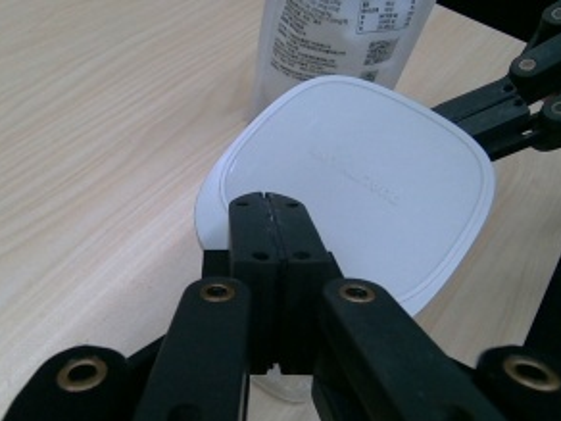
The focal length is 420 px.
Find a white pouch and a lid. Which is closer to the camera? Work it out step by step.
White pouch: at (325, 37), depth ~ 22.9 cm
Lid: at (344, 148), depth ~ 13.4 cm
Comparison: 13.4 < 22.9
Answer: lid
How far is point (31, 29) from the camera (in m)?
0.357
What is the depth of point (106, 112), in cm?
30.6
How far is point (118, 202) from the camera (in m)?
0.260
